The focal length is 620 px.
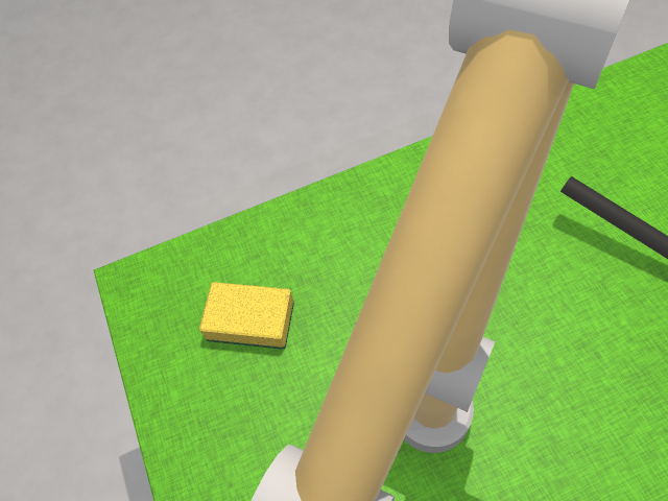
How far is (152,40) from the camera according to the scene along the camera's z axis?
1.896 metres

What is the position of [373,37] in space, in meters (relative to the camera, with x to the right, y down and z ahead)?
(0.115, -0.629, 1.830)

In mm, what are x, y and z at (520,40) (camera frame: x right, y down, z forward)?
(79, -89, 262)

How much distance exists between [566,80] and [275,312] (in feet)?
1.574

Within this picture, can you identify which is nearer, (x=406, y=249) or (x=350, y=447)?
(x=406, y=249)

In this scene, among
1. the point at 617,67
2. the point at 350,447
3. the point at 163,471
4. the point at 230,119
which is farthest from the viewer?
the point at 230,119

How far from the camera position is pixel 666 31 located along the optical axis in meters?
1.750

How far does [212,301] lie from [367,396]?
0.434 m

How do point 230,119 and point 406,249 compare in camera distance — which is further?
point 230,119

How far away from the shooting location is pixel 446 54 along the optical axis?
69.70 inches

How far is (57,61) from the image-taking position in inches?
74.08

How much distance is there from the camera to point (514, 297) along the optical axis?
0.725 m

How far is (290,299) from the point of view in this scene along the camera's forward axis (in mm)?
719

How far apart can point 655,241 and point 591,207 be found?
0.255 feet

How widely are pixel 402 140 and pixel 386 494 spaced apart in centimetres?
135.2

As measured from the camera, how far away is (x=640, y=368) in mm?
672

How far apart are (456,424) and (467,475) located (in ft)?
0.184

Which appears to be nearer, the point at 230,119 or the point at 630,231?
the point at 630,231

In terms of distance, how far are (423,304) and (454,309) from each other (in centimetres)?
1.7

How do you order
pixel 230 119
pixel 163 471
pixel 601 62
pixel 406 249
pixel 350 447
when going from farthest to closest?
pixel 230 119, pixel 163 471, pixel 350 447, pixel 406 249, pixel 601 62

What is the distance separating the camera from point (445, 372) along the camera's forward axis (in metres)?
0.490

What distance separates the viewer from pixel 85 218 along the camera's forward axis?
1.575 metres

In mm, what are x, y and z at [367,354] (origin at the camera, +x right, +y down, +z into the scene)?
(17, 51, 307)
